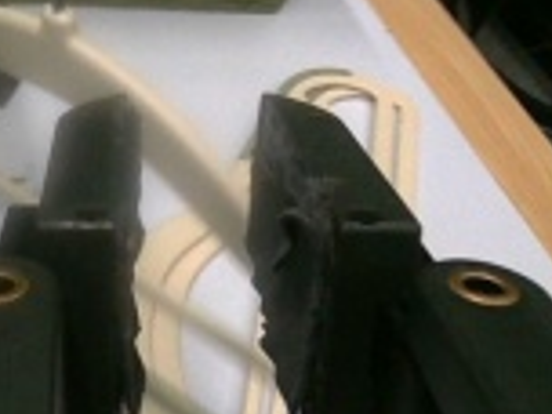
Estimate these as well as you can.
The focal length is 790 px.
<question>Estimate the camera's range to pixel (248, 314). Give it in inches. A rough figure will do.</question>
<answer>~15 inches.</answer>
<question>I want to know how far pixel (248, 314) is from pixel (343, 263). Give it in inches. A rough figure will do.</question>
<answer>~12 inches.</answer>
<question>Between pixel (412, 256) and pixel (274, 27), which is further from where the shot was taken?</question>
<answer>Pixel (274, 27).</answer>
<question>Tell me how far it is between pixel (441, 12) and pixel (412, 256). Give it in inches. A rough figure will do.</question>
<answer>~23 inches.</answer>
<question>How much distance separates the camera from pixel (343, 263), in inches? A rough figure will do.</question>
<answer>~3 inches.</answer>
<question>How far away from the viewer does pixel (303, 1) sit, in inches? A rough figure will do.</question>
<answer>~21 inches.</answer>
<question>Figure out whether pixel (441, 12) or pixel (285, 23) is nearer the camera.</question>
<answer>Pixel (285, 23).</answer>
